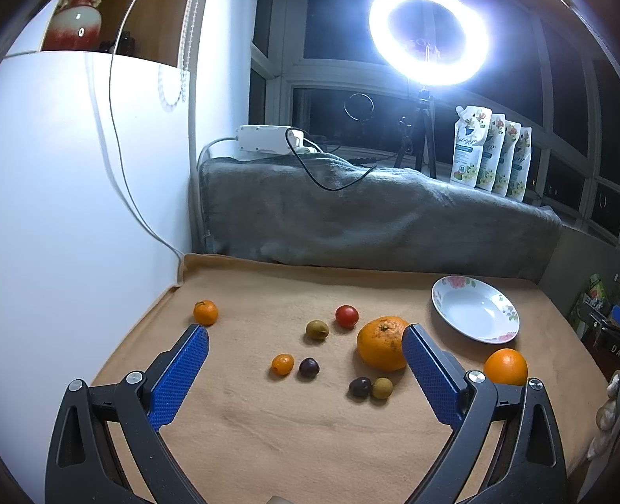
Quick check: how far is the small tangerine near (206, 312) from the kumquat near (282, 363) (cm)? 13cm
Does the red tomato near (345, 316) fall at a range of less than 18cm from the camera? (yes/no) no
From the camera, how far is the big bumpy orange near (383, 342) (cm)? 25cm
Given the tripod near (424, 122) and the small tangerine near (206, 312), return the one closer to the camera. the small tangerine
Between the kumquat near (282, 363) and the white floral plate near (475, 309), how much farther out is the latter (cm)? 10cm
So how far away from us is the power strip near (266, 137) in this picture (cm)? 39cm
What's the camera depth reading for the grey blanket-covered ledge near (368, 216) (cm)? 39cm
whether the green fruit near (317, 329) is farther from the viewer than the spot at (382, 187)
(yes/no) no
